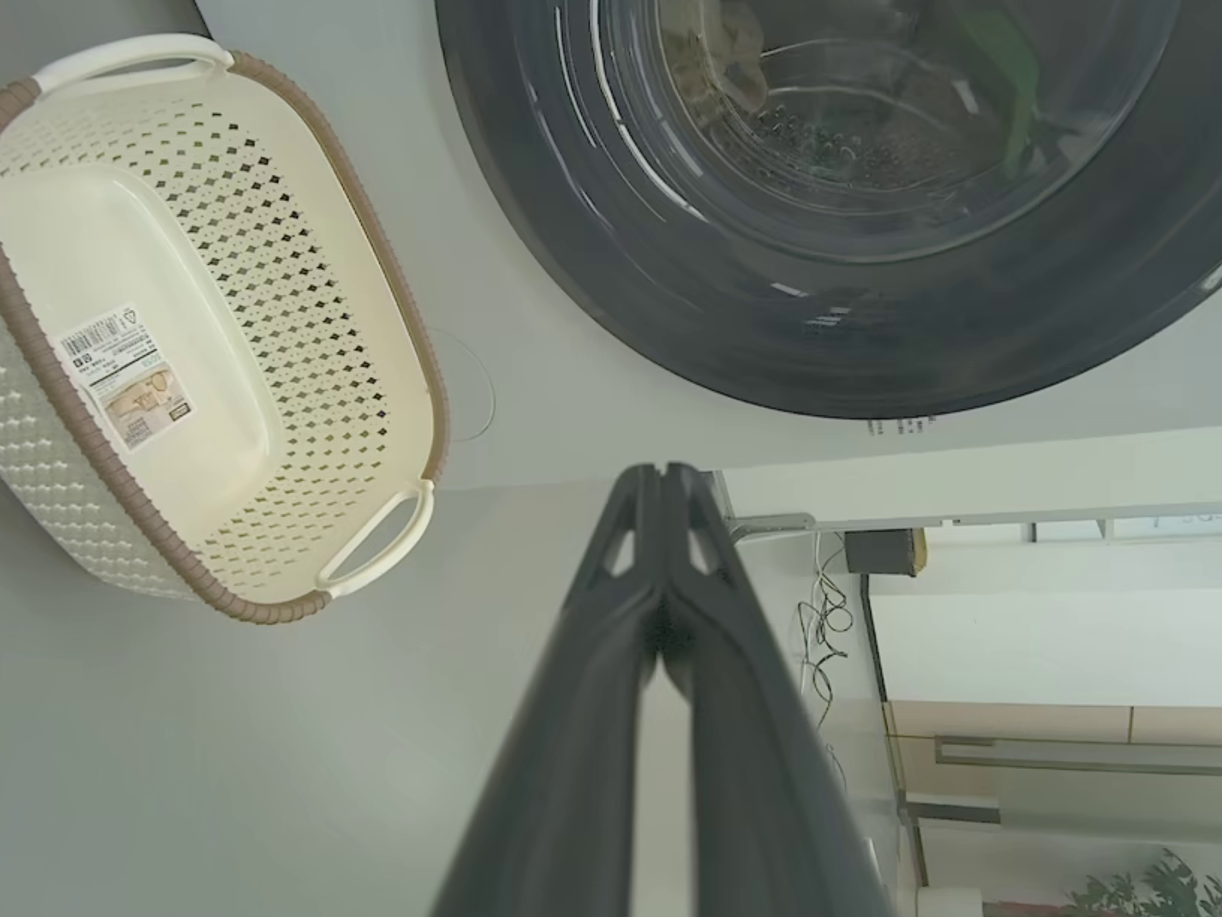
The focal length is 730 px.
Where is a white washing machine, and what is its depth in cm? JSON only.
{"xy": [905, 153], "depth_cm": 42.5}
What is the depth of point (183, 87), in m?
0.381
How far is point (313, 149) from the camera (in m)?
0.440
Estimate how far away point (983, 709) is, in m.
3.846
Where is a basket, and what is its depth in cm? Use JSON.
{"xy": [147, 280], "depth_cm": 46.4}
